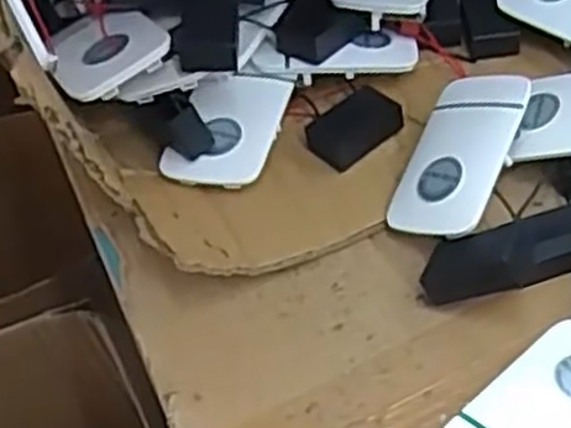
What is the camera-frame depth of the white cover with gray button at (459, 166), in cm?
46.2
